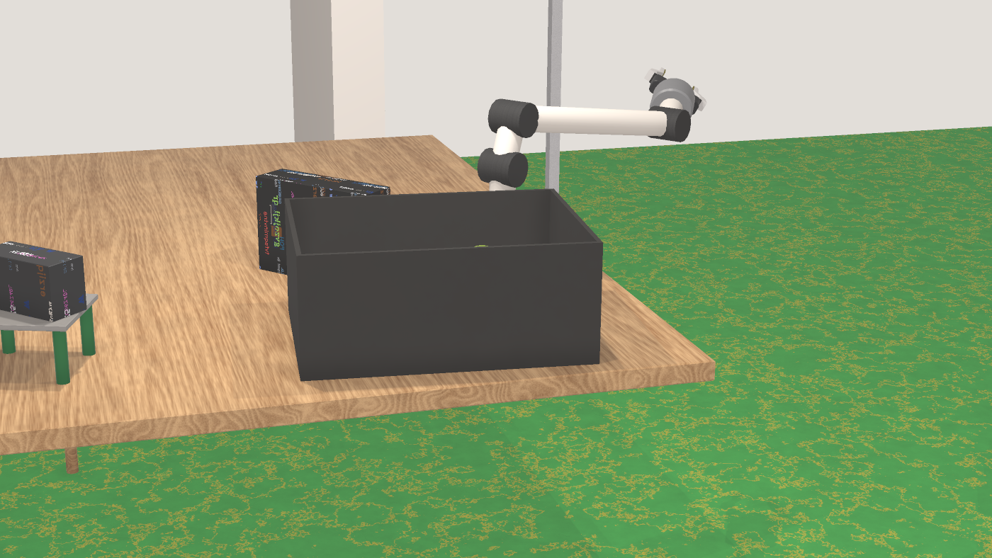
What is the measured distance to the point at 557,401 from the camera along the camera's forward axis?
4054 millimetres

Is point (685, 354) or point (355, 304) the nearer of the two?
point (355, 304)

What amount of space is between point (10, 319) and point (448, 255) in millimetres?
568

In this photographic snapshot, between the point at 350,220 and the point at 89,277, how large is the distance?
0.469m

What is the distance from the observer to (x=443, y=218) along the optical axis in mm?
2251

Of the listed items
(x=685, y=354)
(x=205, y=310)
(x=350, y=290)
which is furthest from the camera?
(x=205, y=310)

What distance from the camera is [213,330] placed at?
2164mm

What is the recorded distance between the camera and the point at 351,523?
3.356 metres

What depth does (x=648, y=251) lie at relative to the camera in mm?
5437

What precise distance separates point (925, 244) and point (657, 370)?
3.772m

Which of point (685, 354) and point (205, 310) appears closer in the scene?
point (685, 354)

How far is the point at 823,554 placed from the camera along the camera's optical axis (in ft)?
10.606

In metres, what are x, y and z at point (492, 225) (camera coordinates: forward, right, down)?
(2.268, -0.006, -0.080)

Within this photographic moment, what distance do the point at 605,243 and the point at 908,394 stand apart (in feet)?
5.410

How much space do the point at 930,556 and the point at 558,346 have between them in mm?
1548

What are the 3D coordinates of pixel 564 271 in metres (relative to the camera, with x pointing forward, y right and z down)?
(1.996, 0.090, -0.010)

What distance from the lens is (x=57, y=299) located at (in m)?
1.941

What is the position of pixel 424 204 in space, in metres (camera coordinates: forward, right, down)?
(2.240, -0.105, -0.110)

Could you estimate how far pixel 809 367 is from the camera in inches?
170.16

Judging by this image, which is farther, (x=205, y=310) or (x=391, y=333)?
(x=205, y=310)

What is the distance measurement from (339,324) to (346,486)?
5.388 feet

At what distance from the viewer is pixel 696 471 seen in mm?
3632

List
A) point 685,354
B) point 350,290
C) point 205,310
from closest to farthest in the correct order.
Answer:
1. point 350,290
2. point 685,354
3. point 205,310
